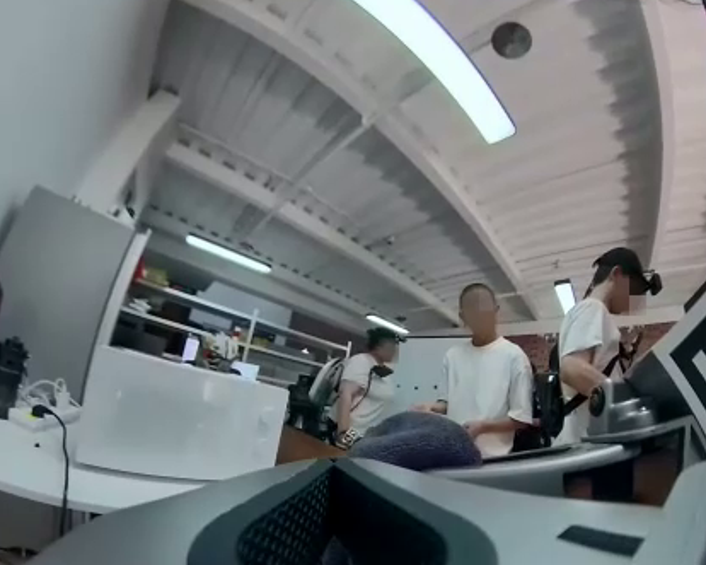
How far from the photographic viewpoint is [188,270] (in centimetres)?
379.3

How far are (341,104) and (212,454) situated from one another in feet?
7.099

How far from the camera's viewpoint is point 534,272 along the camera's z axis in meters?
3.250

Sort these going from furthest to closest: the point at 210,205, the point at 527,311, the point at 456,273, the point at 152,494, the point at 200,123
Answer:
the point at 527,311 → the point at 456,273 → the point at 210,205 → the point at 200,123 → the point at 152,494

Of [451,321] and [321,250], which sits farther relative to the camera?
[451,321]

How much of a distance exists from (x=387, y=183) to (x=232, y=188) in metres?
1.531

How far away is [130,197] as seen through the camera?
1568mm

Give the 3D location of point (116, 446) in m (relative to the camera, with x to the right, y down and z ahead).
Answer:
(-0.484, 0.314, 0.332)

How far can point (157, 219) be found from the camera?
10.319ft

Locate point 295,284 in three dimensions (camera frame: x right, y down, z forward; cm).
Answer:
(-102.9, 1.7, 458.3)

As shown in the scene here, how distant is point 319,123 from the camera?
6.340 feet

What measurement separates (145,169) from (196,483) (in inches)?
89.20

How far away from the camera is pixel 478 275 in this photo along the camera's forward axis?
3.694 metres

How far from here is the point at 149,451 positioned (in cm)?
36.8

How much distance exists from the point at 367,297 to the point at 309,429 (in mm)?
3030

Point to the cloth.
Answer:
(418, 442)

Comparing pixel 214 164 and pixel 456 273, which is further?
pixel 456 273

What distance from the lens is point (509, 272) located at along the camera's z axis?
3031 millimetres
